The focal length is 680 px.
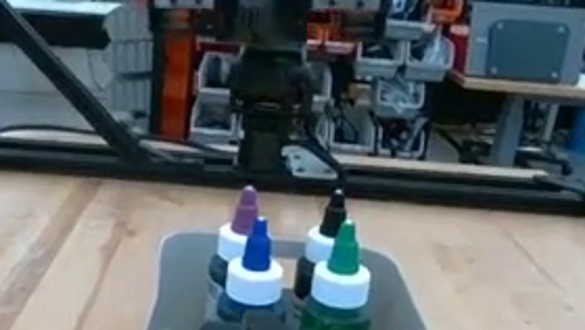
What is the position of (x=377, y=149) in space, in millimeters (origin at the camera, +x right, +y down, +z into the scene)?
(267, -47, 2363)

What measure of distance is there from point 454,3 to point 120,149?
1830mm

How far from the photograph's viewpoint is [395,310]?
370 mm

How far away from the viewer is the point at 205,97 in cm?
239.2

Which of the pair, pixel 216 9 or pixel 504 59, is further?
pixel 504 59

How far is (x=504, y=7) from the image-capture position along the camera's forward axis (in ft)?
7.638

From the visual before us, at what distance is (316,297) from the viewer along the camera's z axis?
337 millimetres

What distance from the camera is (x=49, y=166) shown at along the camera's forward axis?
0.738m

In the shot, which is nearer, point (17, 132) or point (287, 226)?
point (287, 226)

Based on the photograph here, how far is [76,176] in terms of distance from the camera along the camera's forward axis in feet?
2.414

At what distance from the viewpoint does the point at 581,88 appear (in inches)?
91.02

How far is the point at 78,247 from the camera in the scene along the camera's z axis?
0.558m

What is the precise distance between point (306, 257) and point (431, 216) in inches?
15.45

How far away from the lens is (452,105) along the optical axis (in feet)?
8.786

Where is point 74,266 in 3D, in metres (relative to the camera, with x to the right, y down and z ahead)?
(-0.175, 0.081, 0.521)

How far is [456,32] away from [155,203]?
1.893 metres

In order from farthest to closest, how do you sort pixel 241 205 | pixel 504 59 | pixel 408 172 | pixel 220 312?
pixel 504 59 → pixel 408 172 → pixel 241 205 → pixel 220 312

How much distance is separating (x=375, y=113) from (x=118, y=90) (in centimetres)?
107.7

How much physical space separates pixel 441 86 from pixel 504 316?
6.609ft

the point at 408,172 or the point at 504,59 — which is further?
the point at 504,59

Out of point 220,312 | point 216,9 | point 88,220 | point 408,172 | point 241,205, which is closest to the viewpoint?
point 220,312

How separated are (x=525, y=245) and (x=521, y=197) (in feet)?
0.369

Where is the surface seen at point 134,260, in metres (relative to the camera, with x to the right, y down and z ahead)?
(-0.131, 0.079, 0.549)
